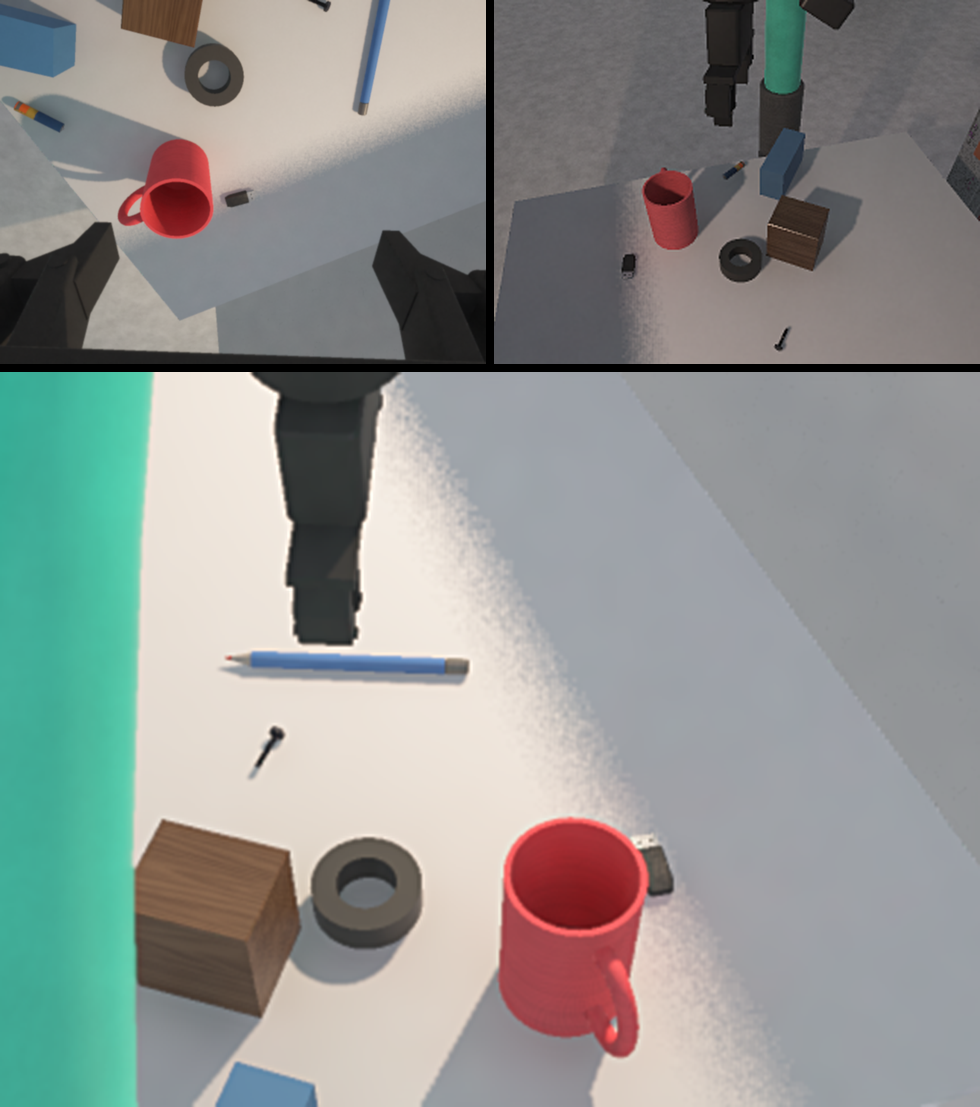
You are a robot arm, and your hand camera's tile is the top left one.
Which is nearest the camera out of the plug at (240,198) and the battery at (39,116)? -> the battery
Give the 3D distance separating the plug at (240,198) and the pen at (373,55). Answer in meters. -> ~0.217 meters
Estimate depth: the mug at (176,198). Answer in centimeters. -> ~36.9 centimeters
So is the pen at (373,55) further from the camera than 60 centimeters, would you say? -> no
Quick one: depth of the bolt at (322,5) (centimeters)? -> ~31.0 centimeters
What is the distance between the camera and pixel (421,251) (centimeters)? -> ~66.1 centimeters
